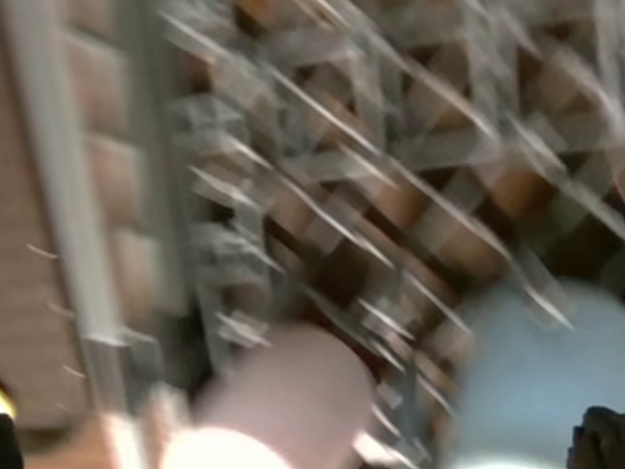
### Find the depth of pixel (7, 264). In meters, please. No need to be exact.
0.33

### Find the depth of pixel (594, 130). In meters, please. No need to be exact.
0.25

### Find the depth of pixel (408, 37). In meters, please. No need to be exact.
0.25

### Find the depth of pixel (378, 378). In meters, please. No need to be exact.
0.29

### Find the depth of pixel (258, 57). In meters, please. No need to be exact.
0.27

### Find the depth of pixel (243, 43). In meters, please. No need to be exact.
0.27

